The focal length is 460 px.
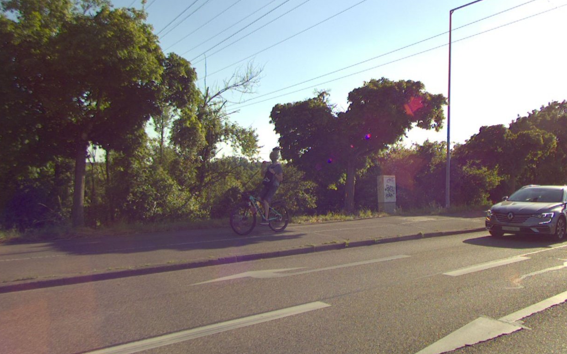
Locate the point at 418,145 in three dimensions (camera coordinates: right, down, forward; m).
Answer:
(7.35, -1.66, 25.08)

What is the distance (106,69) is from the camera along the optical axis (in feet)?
30.4

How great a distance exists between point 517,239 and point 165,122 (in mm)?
13925

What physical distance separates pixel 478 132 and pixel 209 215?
1600 centimetres

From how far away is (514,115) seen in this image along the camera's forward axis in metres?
42.3

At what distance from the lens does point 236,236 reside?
408 inches

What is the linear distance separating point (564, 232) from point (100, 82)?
1183cm

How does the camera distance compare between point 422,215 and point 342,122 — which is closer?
point 342,122

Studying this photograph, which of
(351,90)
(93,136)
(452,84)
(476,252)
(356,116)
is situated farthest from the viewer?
(452,84)

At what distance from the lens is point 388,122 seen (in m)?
15.4

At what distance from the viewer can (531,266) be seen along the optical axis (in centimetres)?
808

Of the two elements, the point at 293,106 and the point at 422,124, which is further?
the point at 422,124

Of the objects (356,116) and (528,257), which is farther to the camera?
(356,116)

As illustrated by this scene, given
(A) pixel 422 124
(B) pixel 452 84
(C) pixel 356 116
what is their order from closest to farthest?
1. (C) pixel 356 116
2. (A) pixel 422 124
3. (B) pixel 452 84

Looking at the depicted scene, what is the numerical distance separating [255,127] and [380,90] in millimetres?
6737

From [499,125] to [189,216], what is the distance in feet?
55.0

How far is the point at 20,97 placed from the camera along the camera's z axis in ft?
33.3

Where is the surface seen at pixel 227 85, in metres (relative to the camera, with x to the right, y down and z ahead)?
(-1.93, -3.04, 15.84)

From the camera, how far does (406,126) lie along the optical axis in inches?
703

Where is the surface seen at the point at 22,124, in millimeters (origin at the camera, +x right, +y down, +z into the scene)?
(-5259, -1012, 9326)

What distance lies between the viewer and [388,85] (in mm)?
15303

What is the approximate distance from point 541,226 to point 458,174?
36.4ft

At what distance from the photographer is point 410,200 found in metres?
22.2
